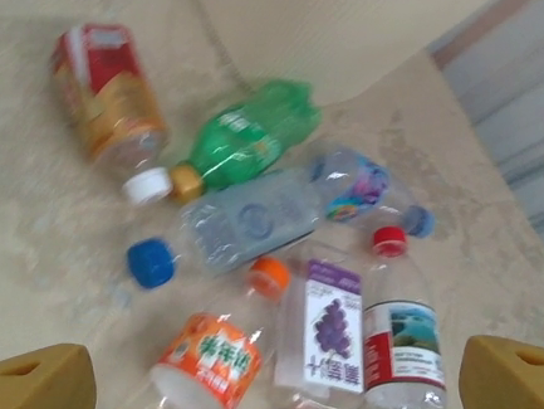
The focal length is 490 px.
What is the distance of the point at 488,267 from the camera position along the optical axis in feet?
1.921

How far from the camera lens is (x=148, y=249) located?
0.321 meters

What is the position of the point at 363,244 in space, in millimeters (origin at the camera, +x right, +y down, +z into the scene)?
(89, 39, 481)

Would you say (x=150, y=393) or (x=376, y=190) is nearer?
(x=150, y=393)

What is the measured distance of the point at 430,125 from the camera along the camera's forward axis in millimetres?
649

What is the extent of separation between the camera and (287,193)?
387mm

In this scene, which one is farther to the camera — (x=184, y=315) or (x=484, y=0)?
(x=484, y=0)

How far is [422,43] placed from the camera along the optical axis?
18.80 inches

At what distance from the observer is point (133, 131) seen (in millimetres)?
335

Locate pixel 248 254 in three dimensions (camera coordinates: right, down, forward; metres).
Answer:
(-0.017, 0.035, 0.350)

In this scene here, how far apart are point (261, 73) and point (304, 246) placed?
17.3 centimetres

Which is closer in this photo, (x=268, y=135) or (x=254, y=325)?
(x=254, y=325)

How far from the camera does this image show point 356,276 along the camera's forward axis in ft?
1.339

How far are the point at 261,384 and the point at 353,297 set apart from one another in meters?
0.098

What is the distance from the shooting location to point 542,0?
66.5cm

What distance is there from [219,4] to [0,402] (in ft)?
1.502

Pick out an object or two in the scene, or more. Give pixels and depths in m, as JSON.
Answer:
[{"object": "orange-labelled bottle", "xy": [205, 361], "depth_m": 0.293}, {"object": "grape-labelled bottle", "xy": [331, 337], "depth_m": 0.371}]
